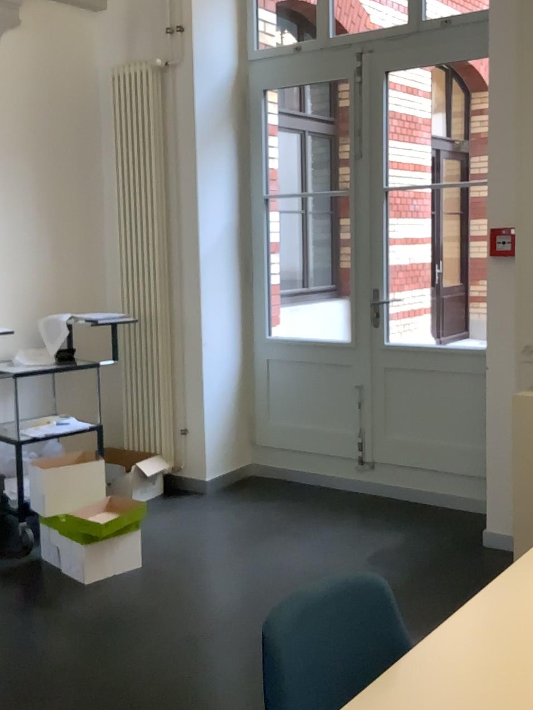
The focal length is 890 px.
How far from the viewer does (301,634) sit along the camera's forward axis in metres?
1.66

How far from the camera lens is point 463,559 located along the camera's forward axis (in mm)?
4268

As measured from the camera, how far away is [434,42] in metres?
4.47

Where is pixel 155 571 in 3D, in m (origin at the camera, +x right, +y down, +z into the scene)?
(-0.52, 1.01, 4.23)

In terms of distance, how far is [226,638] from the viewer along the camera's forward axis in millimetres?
3501

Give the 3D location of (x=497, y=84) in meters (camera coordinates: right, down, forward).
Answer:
(0.95, -1.11, 3.61)

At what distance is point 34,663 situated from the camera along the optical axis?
332cm

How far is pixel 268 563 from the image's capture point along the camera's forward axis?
14.2 ft

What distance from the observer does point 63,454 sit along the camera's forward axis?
4.51 m

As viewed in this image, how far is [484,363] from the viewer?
15.3ft

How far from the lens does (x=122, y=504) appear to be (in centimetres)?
438

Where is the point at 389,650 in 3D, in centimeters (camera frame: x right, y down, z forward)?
(25, 60, 185)
